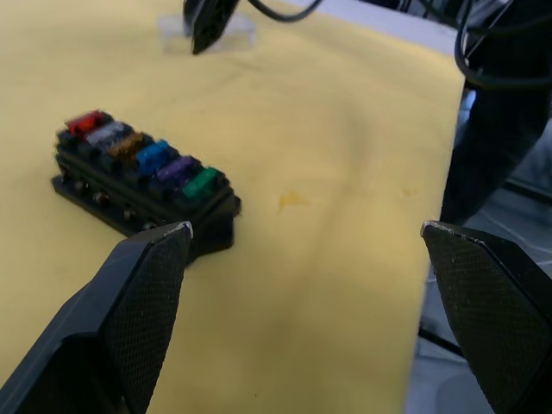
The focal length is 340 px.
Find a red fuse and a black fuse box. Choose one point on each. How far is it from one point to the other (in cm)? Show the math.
Red fuse: pixel (79, 125), depth ≈ 18.0 cm
Black fuse box: pixel (129, 178), depth ≈ 16.3 cm
Gap in the image plane ≈ 4.5 cm
Depth gap = 18.0 − 16.3 = 1.7 cm
Straight-line distance = √(gap in the image plane² + depth gap²) = √(4.5² + 1.7²) = 4.8 cm
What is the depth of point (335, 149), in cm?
25.7
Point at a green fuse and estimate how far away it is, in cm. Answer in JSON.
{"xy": [200, 185], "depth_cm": 16.0}
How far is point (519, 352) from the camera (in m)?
0.063
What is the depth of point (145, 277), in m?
0.070
